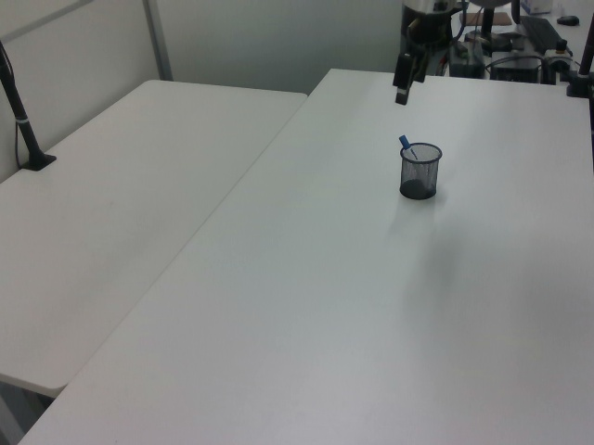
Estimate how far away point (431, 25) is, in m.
0.937
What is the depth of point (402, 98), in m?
1.019
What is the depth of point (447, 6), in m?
0.915
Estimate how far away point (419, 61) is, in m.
0.990
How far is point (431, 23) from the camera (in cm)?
93.4
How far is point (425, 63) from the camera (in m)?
1.066
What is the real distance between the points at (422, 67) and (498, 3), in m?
0.273
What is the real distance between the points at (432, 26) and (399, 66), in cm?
8.1
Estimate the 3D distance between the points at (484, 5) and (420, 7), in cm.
12.5
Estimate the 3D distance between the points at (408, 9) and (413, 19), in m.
0.025
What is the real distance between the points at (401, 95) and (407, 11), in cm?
14.2
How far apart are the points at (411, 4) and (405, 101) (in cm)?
17.3
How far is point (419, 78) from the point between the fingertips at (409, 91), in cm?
4.4
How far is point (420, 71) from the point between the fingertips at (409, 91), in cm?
4.8
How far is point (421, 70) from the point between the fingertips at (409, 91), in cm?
4.9
